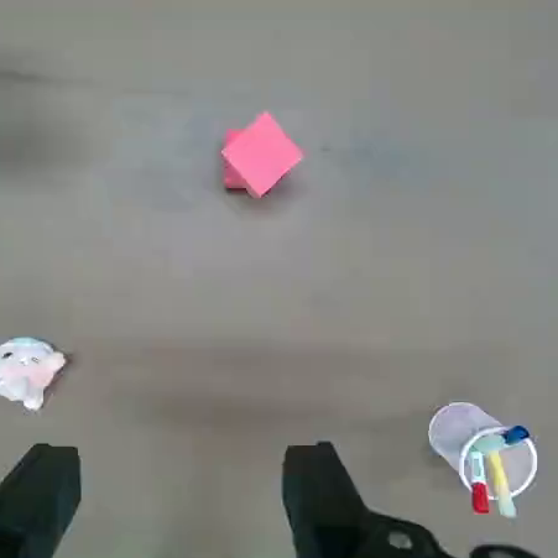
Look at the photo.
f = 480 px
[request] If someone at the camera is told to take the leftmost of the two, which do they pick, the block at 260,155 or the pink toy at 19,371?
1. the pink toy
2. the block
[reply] 1
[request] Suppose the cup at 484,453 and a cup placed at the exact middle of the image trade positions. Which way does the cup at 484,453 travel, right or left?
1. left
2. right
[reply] 1
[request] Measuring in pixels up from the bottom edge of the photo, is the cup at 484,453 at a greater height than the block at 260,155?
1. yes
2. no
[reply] 2
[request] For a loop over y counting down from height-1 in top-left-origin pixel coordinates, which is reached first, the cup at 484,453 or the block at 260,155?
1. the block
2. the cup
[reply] 2
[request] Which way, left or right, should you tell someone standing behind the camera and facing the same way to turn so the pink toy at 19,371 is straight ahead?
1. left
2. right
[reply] 1
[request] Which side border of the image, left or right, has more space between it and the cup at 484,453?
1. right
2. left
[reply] 2
